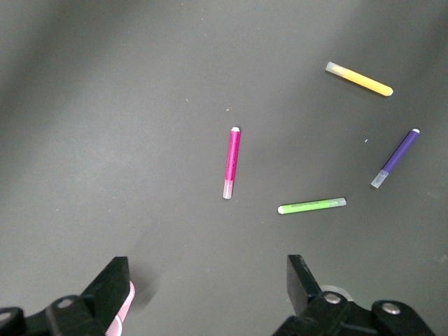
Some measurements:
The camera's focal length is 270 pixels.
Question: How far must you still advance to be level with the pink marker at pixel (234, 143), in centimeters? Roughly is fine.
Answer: 35 centimeters

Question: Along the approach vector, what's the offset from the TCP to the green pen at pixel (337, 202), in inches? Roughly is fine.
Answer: 14 inches

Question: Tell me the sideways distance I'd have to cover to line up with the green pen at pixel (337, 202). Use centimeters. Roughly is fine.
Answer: right by 23 centimeters

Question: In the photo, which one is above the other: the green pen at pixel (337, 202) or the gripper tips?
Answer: the green pen at pixel (337, 202)

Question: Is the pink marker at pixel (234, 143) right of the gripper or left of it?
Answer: right

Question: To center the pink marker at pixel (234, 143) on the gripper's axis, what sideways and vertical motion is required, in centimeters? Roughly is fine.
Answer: right by 2 centimeters and up by 8 centimeters

